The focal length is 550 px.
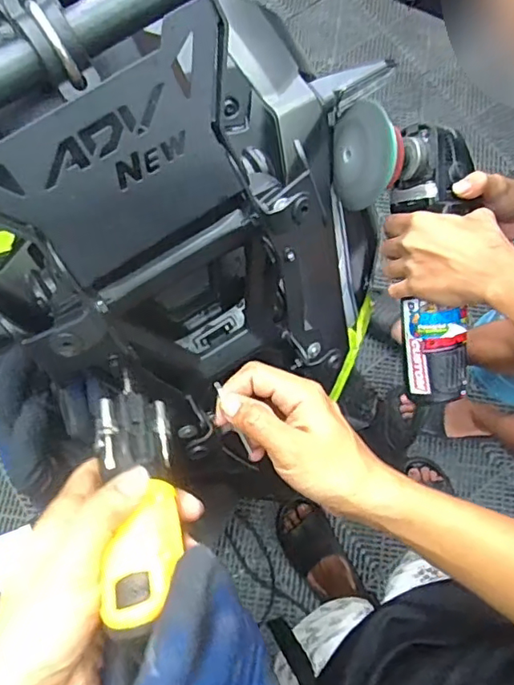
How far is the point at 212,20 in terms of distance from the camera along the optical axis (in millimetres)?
266

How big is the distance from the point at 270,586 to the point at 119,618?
1.13 metres

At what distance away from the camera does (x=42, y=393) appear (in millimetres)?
451

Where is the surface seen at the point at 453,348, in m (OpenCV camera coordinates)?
(0.202, 0.006, 0.563)

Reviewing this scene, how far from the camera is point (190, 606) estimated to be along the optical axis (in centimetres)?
24.6

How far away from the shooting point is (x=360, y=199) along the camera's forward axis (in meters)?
0.52

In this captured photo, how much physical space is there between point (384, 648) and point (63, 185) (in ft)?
1.54

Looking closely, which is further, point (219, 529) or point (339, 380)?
point (219, 529)

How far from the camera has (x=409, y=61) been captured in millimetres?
1649

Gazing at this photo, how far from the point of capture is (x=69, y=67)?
254 mm

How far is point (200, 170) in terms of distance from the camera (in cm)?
29.8

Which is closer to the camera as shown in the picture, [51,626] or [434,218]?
[51,626]

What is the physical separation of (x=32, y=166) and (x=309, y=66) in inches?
60.33

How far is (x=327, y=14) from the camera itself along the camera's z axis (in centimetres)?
166.8

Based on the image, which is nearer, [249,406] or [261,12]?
[249,406]

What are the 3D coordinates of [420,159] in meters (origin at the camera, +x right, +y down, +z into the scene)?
(0.161, -0.180, 0.537)

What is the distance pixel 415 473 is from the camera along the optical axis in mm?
1337

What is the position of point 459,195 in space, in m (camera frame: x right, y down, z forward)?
(0.195, -0.142, 0.528)

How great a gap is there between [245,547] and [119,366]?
1039 millimetres

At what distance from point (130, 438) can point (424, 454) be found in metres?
1.19

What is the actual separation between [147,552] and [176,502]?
3.8 cm

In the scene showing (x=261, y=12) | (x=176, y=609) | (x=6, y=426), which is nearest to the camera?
(x=176, y=609)

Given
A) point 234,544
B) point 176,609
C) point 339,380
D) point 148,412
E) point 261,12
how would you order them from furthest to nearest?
point 234,544 → point 339,380 → point 261,12 → point 148,412 → point 176,609
